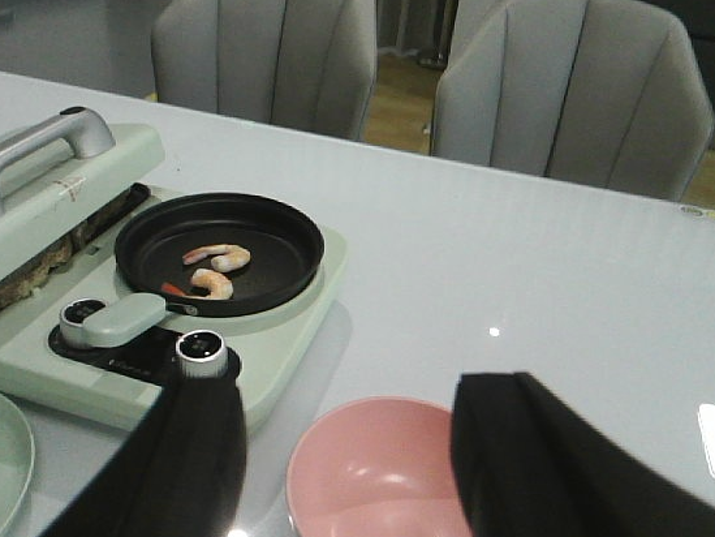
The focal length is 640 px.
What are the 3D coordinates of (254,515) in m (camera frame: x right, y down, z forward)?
(-0.064, 0.154, 0.406)

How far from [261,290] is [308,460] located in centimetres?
16.0

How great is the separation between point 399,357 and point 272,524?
0.180m

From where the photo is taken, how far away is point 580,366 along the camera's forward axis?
0.551 metres

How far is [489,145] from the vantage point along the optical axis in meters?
1.259

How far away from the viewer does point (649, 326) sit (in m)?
0.610

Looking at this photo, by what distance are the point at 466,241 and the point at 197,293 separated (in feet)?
1.087

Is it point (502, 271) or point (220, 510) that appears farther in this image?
point (502, 271)

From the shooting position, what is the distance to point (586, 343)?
0.579m

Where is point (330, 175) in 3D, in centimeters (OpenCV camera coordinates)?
(-3.5, -11.8, 80.7)

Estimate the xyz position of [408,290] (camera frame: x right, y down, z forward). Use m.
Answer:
(0.049, 0.021, 0.618)

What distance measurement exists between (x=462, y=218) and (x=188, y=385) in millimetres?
669

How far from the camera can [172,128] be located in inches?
35.03

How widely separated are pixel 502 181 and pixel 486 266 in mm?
213

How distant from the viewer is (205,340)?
1.344ft

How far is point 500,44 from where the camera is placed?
1.202 meters

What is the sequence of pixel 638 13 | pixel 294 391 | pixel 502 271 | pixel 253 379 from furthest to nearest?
pixel 638 13, pixel 502 271, pixel 294 391, pixel 253 379

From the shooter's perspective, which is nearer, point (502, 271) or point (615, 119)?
point (502, 271)

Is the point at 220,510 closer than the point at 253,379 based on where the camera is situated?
Yes

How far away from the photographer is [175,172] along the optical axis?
777 millimetres

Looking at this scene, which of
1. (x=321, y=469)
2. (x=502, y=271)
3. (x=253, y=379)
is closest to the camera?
(x=321, y=469)

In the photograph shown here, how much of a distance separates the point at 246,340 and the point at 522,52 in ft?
3.190

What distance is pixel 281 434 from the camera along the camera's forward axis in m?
0.456
